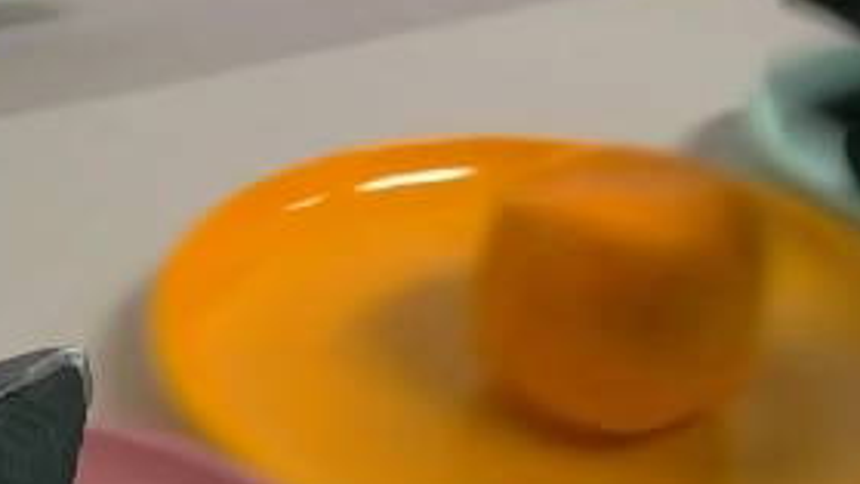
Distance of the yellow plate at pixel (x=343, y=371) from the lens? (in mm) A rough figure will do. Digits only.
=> 303
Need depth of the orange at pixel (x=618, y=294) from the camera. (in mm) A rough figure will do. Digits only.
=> 262
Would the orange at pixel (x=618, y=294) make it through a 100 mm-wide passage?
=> yes
